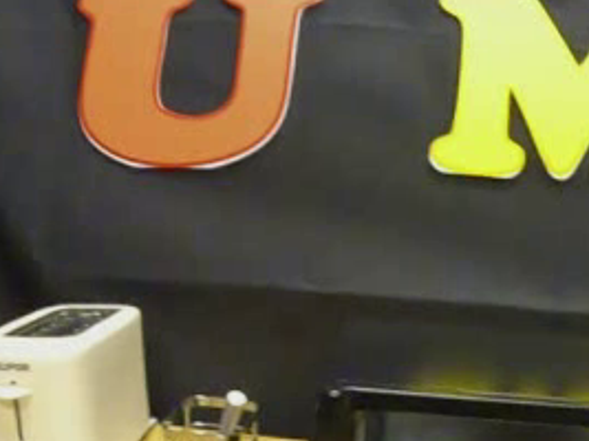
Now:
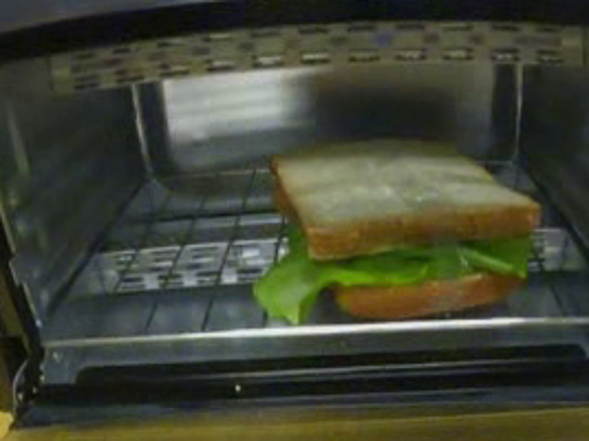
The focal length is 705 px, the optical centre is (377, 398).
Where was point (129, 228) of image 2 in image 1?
out of view
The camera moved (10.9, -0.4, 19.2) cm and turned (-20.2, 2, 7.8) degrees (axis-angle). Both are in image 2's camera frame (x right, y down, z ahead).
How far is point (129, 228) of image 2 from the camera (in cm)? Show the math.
Match in image 1: out of view, so can't triangulate
Depth by eye: about 35.5 cm
